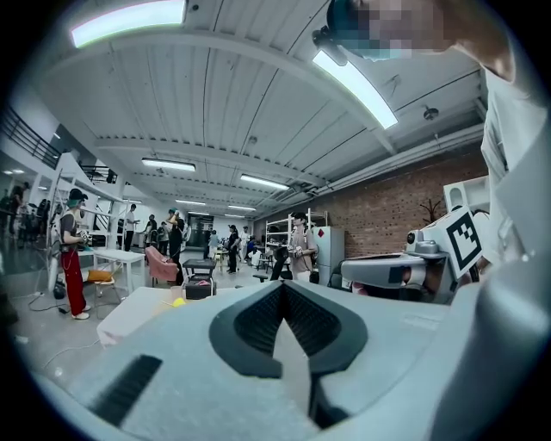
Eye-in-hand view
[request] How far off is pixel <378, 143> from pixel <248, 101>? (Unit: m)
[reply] Around 2.256 metres
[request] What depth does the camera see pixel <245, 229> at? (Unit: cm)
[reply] Around 504.4 centimetres
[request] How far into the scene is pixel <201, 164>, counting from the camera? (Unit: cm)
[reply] Around 291.0 centimetres
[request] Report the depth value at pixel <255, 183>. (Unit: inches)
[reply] Around 159.8 inches
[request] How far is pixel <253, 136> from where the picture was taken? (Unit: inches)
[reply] Around 80.1 inches
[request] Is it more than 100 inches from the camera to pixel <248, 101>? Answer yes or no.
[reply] No
